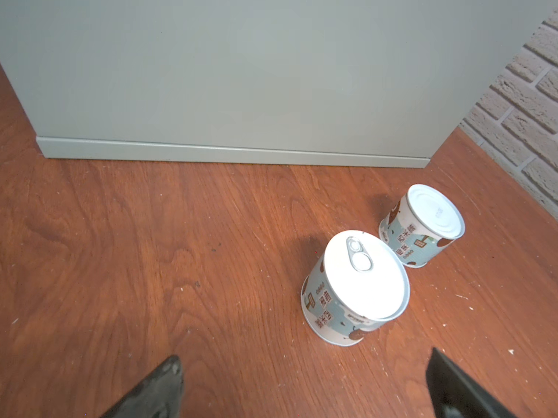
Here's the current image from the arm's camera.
Measure the gap from the fingertips to the pink-labelled can near x=355, y=294. I need it in millimeters. Leave out the unit.
97
